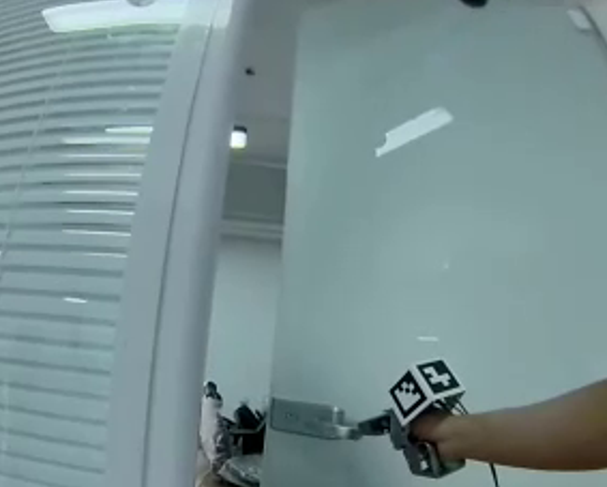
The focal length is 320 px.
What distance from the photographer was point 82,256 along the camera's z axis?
1.031 ft

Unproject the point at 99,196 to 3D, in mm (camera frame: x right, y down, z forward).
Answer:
(-229, -67, 340)

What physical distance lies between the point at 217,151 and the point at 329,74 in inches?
34.18

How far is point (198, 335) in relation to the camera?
1.034ft

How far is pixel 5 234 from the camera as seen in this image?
305mm

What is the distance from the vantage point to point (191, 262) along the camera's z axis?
13.00 inches

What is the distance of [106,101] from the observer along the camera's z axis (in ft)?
1.26

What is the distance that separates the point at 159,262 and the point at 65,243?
121 mm

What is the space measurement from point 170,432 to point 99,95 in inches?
17.11

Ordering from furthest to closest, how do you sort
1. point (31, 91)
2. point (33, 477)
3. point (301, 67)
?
1. point (301, 67)
2. point (31, 91)
3. point (33, 477)

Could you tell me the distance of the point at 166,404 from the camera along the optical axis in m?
0.27

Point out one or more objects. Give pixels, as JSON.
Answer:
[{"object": "door", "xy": [492, 194]}]

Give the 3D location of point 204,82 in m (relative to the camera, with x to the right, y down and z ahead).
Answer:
(-0.117, -0.212, 0.410)

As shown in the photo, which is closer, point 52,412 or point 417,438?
point 52,412

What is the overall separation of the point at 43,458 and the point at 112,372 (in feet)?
0.47

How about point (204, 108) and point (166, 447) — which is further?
point (204, 108)

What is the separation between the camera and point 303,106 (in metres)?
1.10

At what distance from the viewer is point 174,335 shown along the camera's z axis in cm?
29.9
